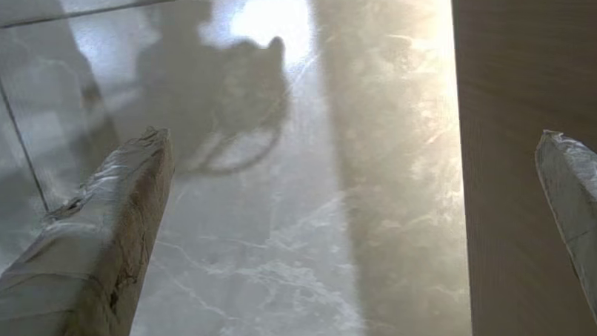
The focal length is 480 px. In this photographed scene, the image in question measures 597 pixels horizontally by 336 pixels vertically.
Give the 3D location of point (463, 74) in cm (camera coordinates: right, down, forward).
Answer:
(11.4, -6.5, 32.9)

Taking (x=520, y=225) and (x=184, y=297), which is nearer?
(x=520, y=225)

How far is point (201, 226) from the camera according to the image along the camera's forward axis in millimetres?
577

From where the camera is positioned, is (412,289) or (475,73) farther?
(412,289)

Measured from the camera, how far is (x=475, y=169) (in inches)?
13.69

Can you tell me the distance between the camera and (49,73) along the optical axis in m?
0.510

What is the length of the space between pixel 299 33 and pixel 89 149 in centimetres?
26.3

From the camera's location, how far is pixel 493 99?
0.972 feet

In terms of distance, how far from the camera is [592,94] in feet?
0.673

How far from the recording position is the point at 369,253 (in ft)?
2.010

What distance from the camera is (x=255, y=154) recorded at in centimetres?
55.7

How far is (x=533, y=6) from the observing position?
0.234 m

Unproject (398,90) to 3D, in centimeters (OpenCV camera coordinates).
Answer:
(11.5, -9.0, 55.3)

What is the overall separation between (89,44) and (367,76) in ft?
0.972

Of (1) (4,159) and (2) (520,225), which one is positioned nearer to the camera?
(2) (520,225)

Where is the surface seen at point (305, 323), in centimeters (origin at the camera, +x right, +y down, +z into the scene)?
(0.9, 20.4, 63.1)

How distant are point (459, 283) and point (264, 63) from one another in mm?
389

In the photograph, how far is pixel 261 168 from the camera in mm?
563

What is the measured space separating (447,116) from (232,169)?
0.262 metres

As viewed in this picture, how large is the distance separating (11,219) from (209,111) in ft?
0.842
